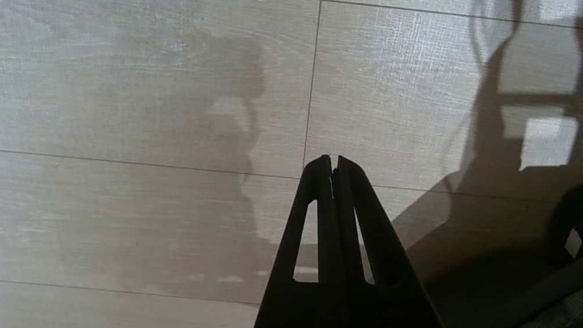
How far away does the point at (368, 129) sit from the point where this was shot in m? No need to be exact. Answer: 0.43 m
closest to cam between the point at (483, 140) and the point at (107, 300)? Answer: the point at (483, 140)
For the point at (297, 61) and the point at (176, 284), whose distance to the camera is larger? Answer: the point at (176, 284)
